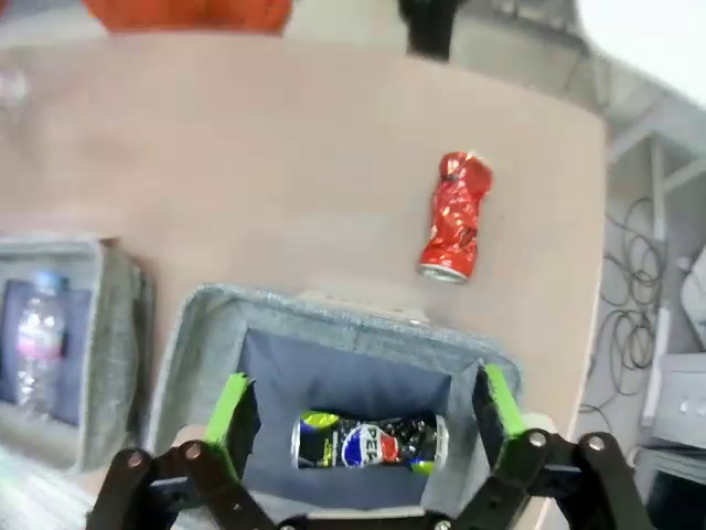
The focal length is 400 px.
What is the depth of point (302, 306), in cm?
30.5
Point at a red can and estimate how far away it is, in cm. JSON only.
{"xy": [447, 260], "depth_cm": 34.9}
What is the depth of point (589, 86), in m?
1.430
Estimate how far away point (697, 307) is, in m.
1.116
